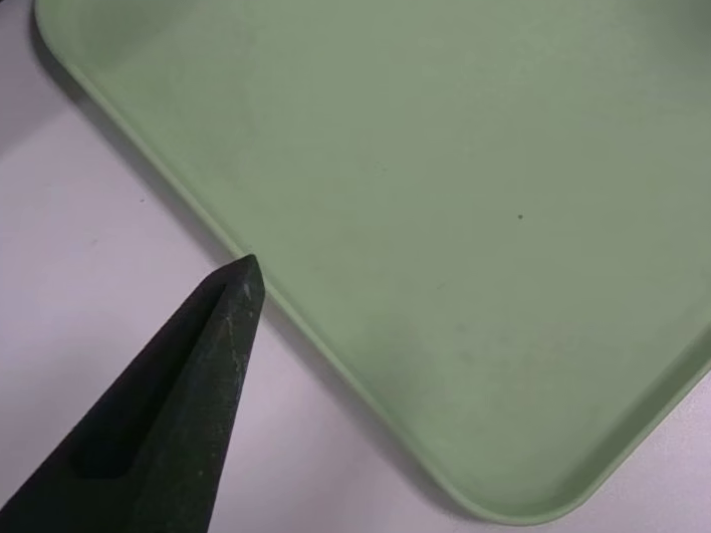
The picture puts the surface at (x=516, y=359) at a depth of 22.7 centimeters.
The surface at (x=79, y=81) lies at roughly 24.8 centimeters from the camera.
Comparing the surface at (x=635, y=479) with the surface at (x=245, y=53), the object at greater depth is the surface at (x=245, y=53).
The camera sees the surface at (x=64, y=360) at a depth of 23.4 centimeters.
